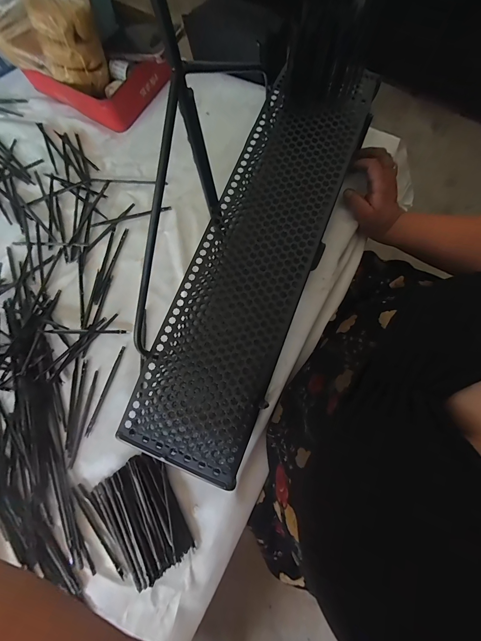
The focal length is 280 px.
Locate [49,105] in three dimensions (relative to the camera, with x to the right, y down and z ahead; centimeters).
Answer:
(-36.1, -40.7, 53.3)

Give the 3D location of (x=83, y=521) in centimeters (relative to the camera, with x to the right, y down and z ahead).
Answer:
(-20.9, 26.8, 37.5)

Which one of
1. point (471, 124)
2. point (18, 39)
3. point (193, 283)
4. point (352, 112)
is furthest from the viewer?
point (471, 124)

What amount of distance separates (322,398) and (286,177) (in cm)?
29.0

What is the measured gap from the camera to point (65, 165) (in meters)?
0.487

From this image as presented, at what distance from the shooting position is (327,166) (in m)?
0.377

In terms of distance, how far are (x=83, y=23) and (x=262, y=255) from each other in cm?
46.7

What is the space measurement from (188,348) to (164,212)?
0.262m

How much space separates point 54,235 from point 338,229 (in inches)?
18.17

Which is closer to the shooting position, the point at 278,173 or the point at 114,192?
the point at 278,173

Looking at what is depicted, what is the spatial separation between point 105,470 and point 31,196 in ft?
1.512

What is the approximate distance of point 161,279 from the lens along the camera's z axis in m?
0.449

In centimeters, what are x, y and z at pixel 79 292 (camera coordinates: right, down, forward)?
(-25.2, -4.4, 44.0)

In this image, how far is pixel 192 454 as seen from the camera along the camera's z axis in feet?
1.024

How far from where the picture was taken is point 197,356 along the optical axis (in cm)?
32.7

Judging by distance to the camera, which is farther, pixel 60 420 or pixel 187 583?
pixel 60 420

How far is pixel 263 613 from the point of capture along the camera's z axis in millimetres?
757

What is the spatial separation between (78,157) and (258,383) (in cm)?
50.0

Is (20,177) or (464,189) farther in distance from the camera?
(464,189)

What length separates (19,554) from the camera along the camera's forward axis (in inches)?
14.43

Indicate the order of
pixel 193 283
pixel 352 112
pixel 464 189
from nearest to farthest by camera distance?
pixel 193 283 → pixel 352 112 → pixel 464 189

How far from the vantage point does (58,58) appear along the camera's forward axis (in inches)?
17.95

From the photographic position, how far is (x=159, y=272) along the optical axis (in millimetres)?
451
